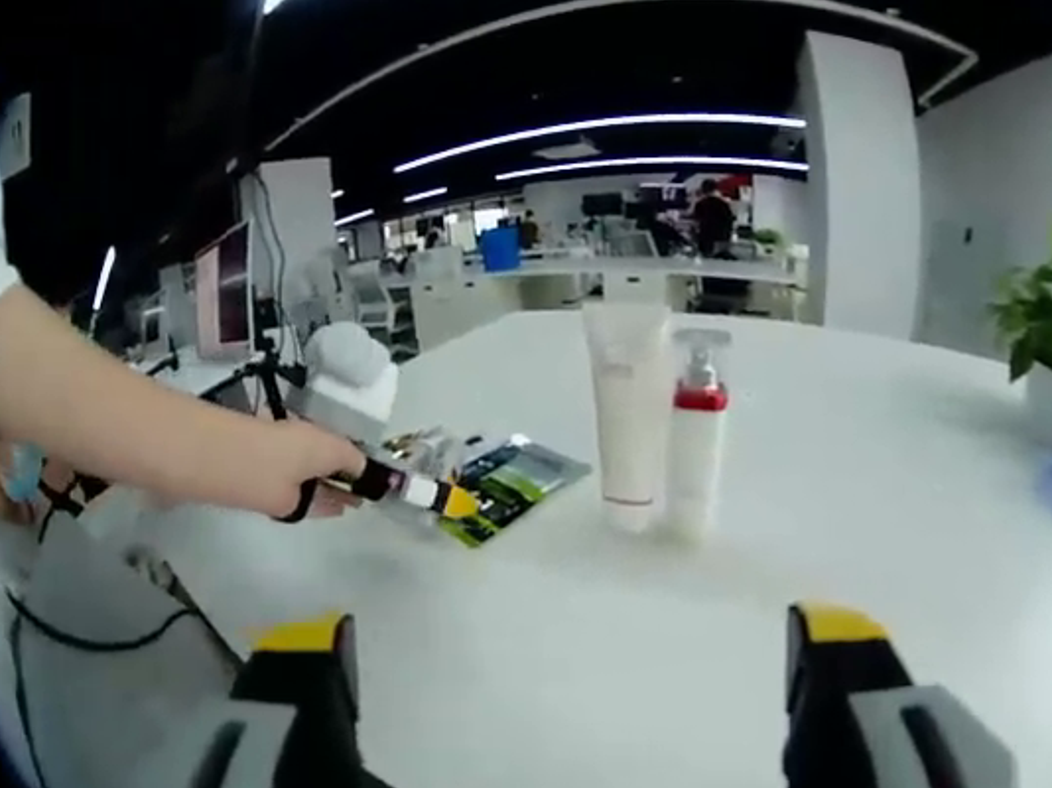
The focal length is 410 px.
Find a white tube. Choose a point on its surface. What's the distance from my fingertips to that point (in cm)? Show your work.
Where the fingertips would meet: pixel (604, 598), depth ≈ 12.8 cm
White tube: pixel (627, 339), depth ≈ 27.0 cm
Ahead = object depth - fingertip depth = 27.0 - 12.8 = 14.2 cm
Right of the fingertips ≈ 2.7 cm
Down from the fingertips ≈ -11.6 cm
Distance = √(ahead² + right² + down²) = √(14.2² + 2.7² + (-11.6)²) = 18.5 cm
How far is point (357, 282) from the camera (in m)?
3.19
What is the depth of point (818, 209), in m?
2.08
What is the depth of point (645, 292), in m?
2.34
